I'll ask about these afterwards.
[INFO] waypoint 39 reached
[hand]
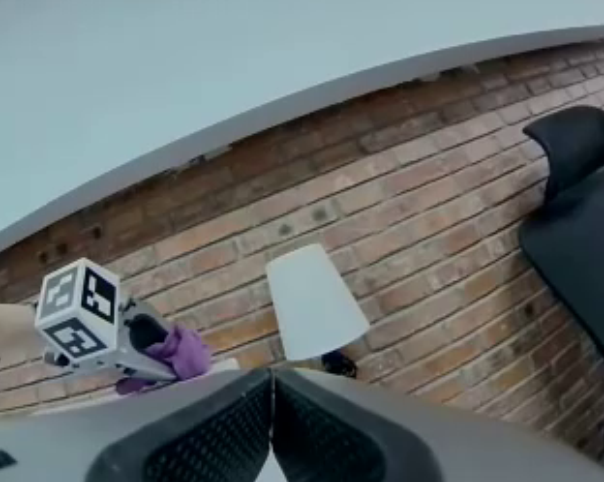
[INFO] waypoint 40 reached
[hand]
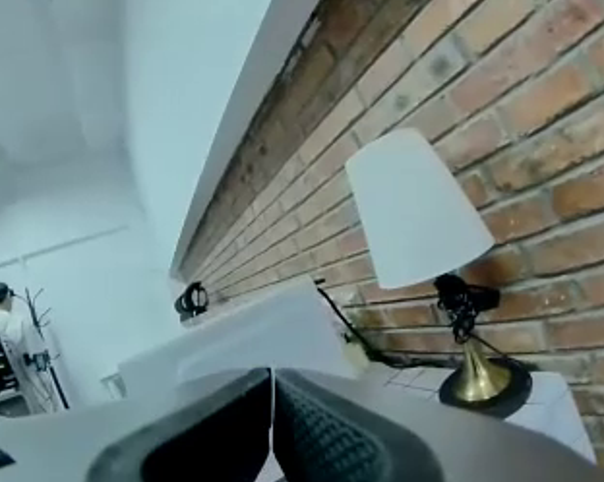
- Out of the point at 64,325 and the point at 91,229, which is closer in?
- the point at 64,325
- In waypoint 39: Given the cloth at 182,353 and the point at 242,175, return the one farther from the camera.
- the point at 242,175
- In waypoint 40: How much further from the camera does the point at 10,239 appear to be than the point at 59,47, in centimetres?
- approx. 74.1 cm
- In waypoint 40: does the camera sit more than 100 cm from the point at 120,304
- yes
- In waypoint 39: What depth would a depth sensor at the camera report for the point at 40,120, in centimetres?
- approx. 54.1 cm
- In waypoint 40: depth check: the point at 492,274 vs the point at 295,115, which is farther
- the point at 295,115
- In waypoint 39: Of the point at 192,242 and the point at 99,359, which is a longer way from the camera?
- the point at 192,242
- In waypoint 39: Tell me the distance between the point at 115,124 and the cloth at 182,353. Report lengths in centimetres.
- approx. 51.5 cm
